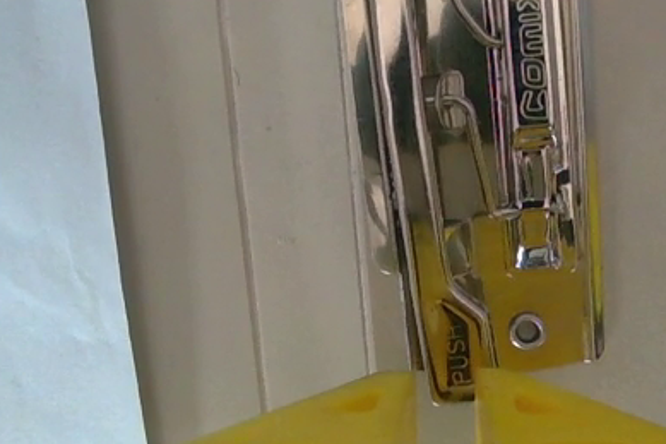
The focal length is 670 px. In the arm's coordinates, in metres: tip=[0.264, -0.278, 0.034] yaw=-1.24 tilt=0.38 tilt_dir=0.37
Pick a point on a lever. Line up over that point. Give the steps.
Lever: at (521, 50)
Spot straight below the gripper: (445, 375)
Error right in the image: about 0.012 m
Error up in the image: about 0.049 m
Image right, in the arm's axes = (cos(yaw), sin(yaw)) = (cos(-1.24), sin(-1.24)) = (0.325, -0.946)
Image up, in the arm's axes = (-sin(yaw), cos(yaw)) = (0.946, 0.325)
Move = error right * image right + error up * image up = 0.012 * (0.325, -0.946) + 0.049 * (0.946, 0.325) = (0.050, 0.005) m
Goal = tip + move = (0.264, -0.278) + (0.050, 0.005) = (0.314, -0.273) m
Distance to move = sqrt(0.050^2 + 0.005^2) = 0.050 m
Already lined up (within 0.02 m)? 0.050 >= 0.02, so no
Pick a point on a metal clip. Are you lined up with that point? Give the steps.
Metal clip: at (478, 84)
Spot straight below the gripper: (445, 375)
Error right in the image: about 0.005 m
Error up in the image: about 0.045 m
Image right, in the arm's axes = (cos(yaw), sin(yaw)) = (cos(-1.24), sin(-1.24)) = (0.325, -0.946)
Image up, in the arm's axes = (-sin(yaw), cos(yaw)) = (0.946, 0.325)
Move = error right * image right + error up * image up = 0.005 * (0.325, -0.946) + 0.045 * (0.946, 0.325) = (0.044, 0.010) m
Goal = tip + move = (0.264, -0.278) + (0.044, 0.010) = (0.308, -0.268) m
Distance to move = sqrt(0.044^2 + 0.010^2) = 0.045 m
Lined up (within 0.02 m)? 0.045 >= 0.02, so no
